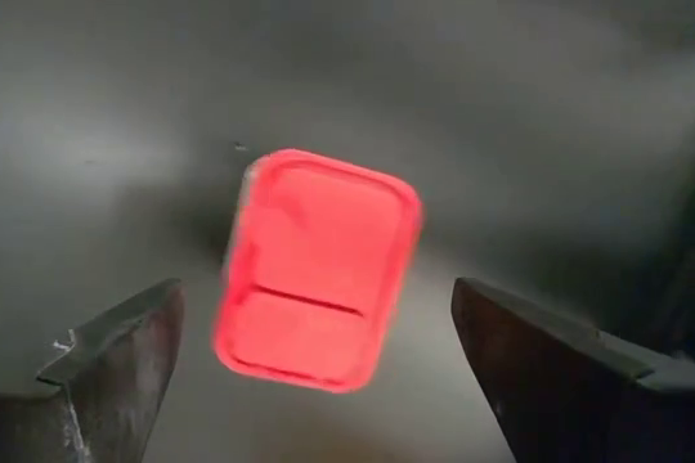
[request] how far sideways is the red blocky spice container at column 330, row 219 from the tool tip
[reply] right 1 millimetre
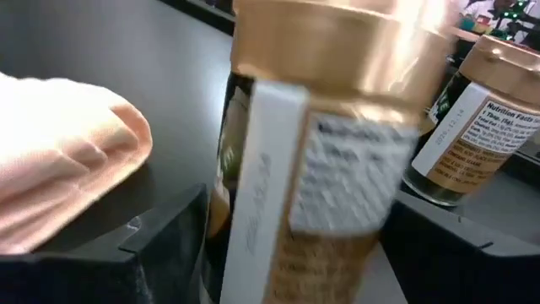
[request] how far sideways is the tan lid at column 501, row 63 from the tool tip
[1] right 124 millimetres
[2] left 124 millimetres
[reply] 1
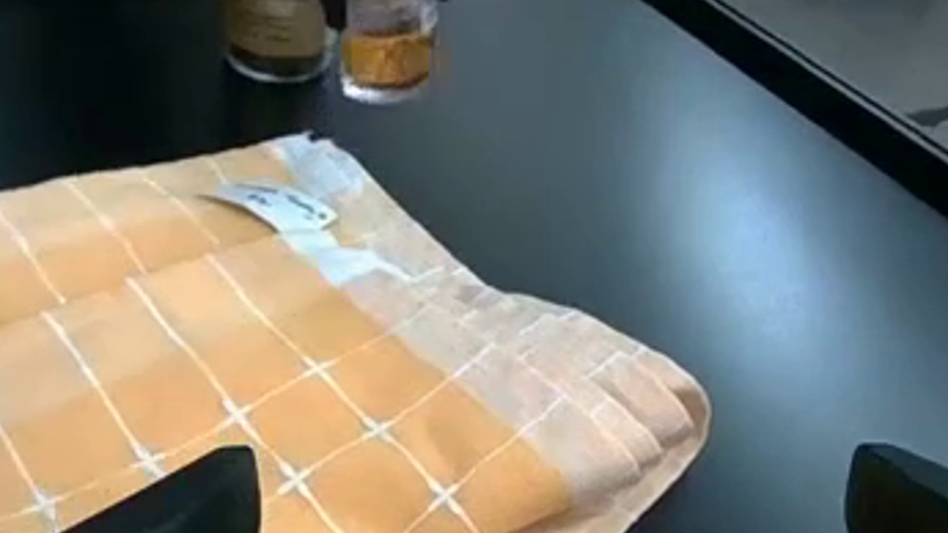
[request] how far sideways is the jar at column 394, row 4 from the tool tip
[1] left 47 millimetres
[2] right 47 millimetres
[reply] 1
